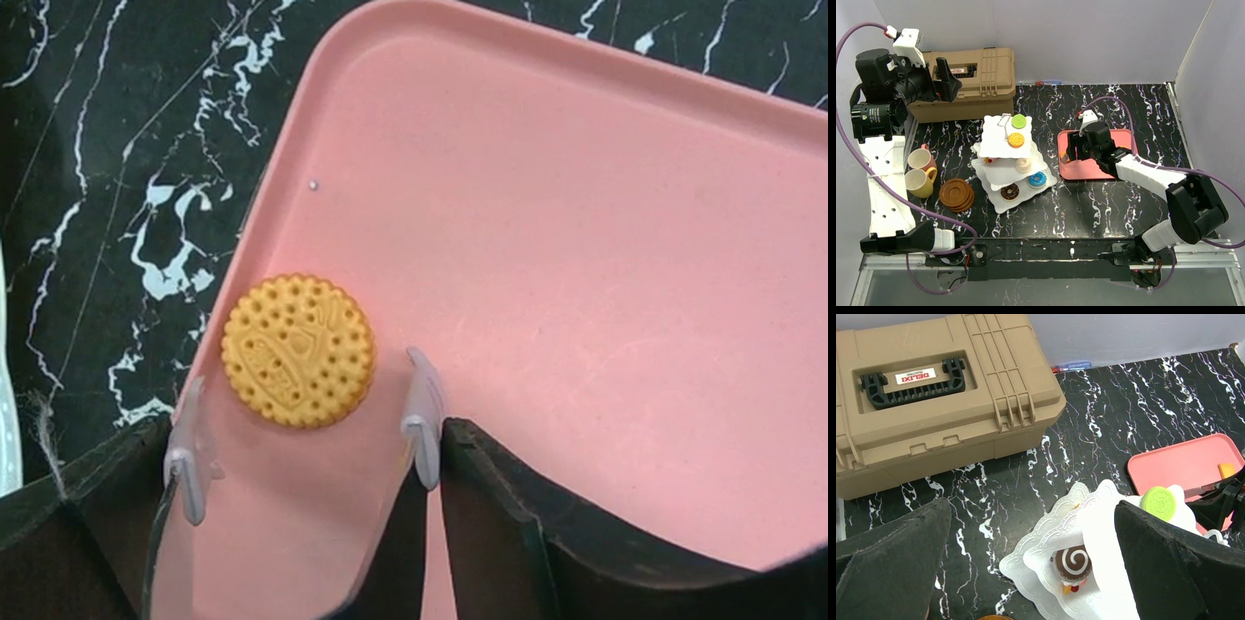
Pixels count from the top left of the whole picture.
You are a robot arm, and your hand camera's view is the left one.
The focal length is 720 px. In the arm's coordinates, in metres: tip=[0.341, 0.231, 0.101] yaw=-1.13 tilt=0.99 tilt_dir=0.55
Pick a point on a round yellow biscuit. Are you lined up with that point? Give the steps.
Round yellow biscuit: at (299, 350)
Where the gripper would land if it went straight down: (350, 429)
Offset right in the picture ≈ -0.014 m
Offset up in the picture ≈ 0.025 m
Picture right, in the arm's axes = (cos(yaw), sin(yaw)) = (cos(-1.13), sin(-1.13)) = (0.427, -0.904)
Picture up, in the arm's axes = (-sin(yaw), cos(yaw)) = (0.904, 0.427)
Move = offset right * picture right + offset up * picture up = -0.014 * (0.427, -0.904) + 0.025 * (0.904, 0.427) = (0.017, 0.023) m
New position = tip + move = (0.341, 0.231) + (0.017, 0.023) = (0.358, 0.254) m
Length of the move = sqrt(0.017^2 + 0.023^2) = 0.029 m
Lined up (within 0.02 m)? 0.029 >= 0.02, so no
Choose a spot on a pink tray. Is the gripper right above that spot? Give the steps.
Pink tray: at (711, 276)
Where the gripper would land if it went straight down: (350, 429)
Offset right in the picture ≈ 0.113 m
Offset up in the picture ≈ 0.046 m
Picture right, in the arm's axes = (cos(yaw), sin(yaw)) = (cos(-1.13), sin(-1.13)) = (0.427, -0.904)
Picture up, in the arm's axes = (-sin(yaw), cos(yaw)) = (0.904, 0.427)
Move = offset right * picture right + offset up * picture up = 0.113 * (0.427, -0.904) + 0.046 * (0.904, 0.427) = (0.090, -0.083) m
New position = tip + move = (0.341, 0.231) + (0.090, -0.083) = (0.431, 0.148) m
Length of the move = sqrt(0.090^2 + (-0.083)^2) = 0.122 m
Lined up (within 0.02 m)? 0.122 >= 0.02, so no
